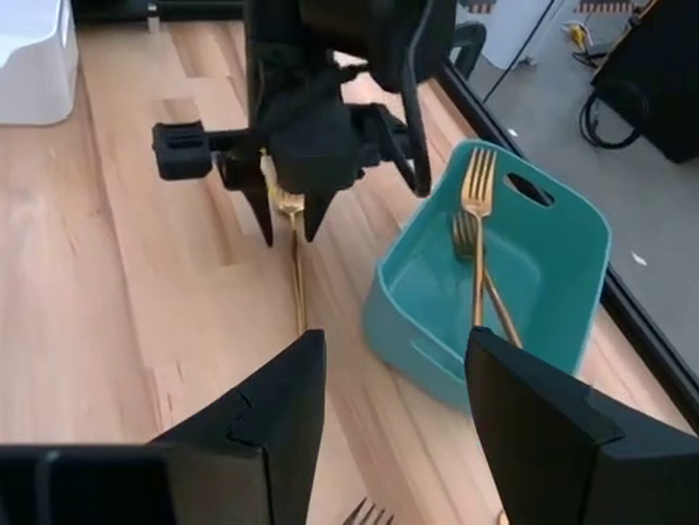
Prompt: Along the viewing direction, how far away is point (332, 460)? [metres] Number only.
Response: 0.307

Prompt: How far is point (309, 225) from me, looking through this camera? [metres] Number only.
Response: 0.379

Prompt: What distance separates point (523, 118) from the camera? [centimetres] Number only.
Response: 209.4

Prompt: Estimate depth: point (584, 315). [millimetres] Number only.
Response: 331

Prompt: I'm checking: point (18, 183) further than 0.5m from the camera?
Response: No.

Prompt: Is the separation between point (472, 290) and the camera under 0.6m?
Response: Yes.

